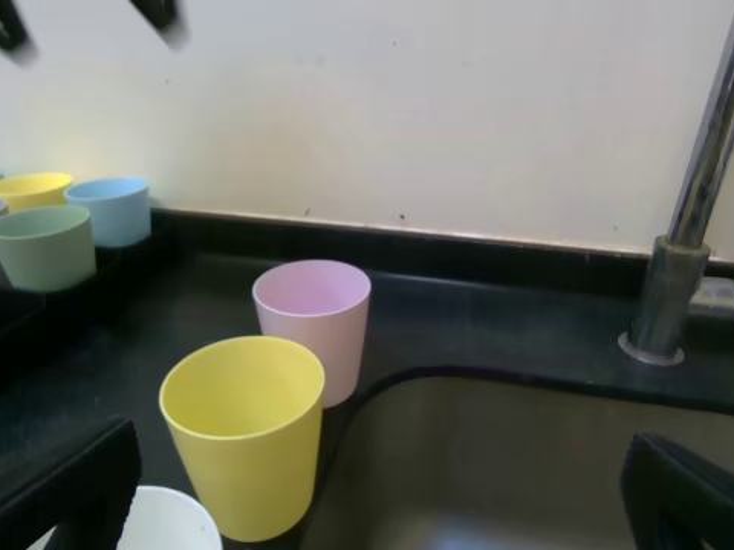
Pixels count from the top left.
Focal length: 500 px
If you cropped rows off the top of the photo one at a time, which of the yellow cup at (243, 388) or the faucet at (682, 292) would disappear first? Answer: the faucet
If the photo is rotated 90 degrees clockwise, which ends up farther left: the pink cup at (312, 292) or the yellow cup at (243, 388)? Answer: the yellow cup
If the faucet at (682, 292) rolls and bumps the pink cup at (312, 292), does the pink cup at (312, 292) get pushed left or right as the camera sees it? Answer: left
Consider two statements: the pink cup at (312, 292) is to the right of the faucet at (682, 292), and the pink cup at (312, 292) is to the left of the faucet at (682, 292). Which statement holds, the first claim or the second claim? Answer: the second claim
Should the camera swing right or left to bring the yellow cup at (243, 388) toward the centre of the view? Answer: left
